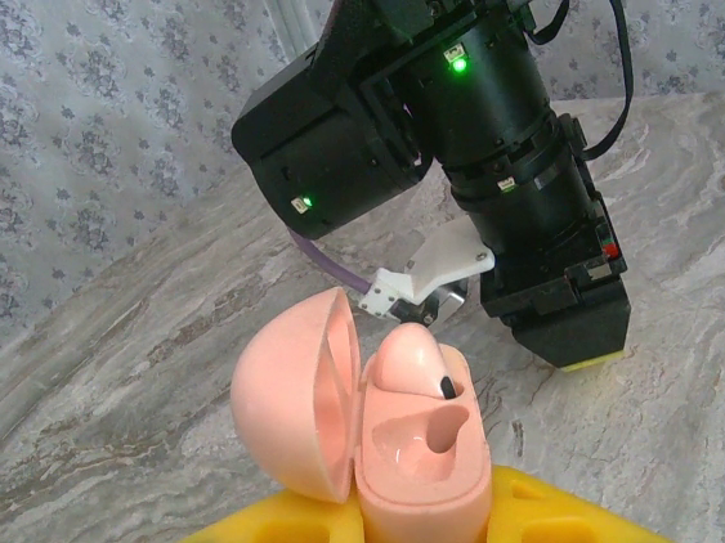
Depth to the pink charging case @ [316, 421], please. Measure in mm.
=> Around 64 millimeters.
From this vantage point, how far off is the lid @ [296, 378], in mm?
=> Estimated at 69 millimeters.
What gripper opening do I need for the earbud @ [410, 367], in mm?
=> I'd put it at 13 millimeters.
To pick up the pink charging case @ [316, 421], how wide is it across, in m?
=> Somewhere near 0.045 meters.
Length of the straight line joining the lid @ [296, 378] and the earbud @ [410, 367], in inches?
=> Just about 1.0 inches.
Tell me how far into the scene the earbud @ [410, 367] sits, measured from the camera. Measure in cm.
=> About 8.9 centimeters from the camera.
